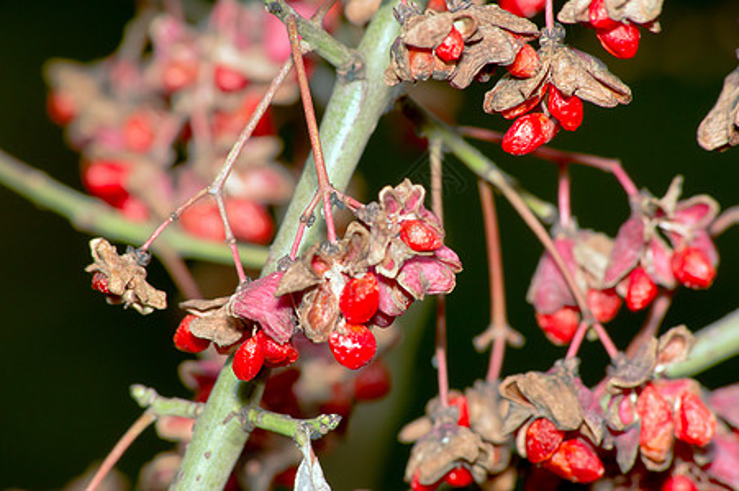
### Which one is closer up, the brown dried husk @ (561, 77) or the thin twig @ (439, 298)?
the brown dried husk

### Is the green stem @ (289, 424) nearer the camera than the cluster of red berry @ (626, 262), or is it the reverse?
the green stem

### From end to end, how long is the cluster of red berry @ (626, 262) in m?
0.026 metres

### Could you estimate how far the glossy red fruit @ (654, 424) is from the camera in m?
0.184 metres

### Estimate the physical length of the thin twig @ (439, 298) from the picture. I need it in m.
0.031 metres

